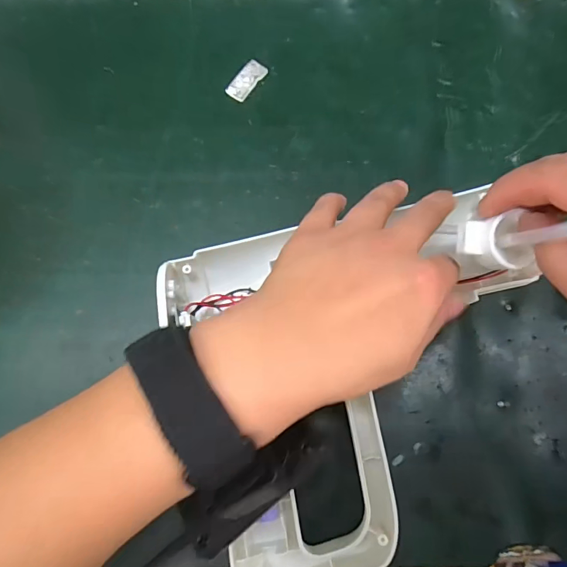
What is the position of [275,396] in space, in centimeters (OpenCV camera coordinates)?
(-0.3, 4.0, 15.0)

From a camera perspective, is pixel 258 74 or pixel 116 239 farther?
pixel 258 74

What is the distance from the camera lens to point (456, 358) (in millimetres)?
256

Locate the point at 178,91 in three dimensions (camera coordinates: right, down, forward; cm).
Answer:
(-7.7, -14.1, 31.0)

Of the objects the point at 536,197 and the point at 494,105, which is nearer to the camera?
the point at 536,197

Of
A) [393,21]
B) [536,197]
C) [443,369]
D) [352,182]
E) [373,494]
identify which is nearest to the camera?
[536,197]

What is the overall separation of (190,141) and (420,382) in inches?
8.85

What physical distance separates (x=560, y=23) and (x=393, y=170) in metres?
0.18

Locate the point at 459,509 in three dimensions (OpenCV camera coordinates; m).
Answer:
(0.097, 0.124, 0.232)

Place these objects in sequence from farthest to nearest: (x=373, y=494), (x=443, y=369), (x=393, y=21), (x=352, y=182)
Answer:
(x=393, y=21)
(x=352, y=182)
(x=443, y=369)
(x=373, y=494)

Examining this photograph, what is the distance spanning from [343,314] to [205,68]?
24.0 cm

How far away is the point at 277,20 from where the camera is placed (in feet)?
1.06

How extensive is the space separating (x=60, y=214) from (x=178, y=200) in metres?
0.08

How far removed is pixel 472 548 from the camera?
228 millimetres

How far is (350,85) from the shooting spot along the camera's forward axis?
0.31 meters

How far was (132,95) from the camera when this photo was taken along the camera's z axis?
1.026ft

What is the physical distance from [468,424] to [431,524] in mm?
58

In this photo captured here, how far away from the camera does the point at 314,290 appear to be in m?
0.17

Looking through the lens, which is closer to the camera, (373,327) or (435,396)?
(373,327)

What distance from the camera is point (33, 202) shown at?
0.28 meters

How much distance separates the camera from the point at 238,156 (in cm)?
29.7

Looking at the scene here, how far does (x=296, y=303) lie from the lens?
0.17m

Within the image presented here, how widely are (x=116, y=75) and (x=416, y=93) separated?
0.731 ft
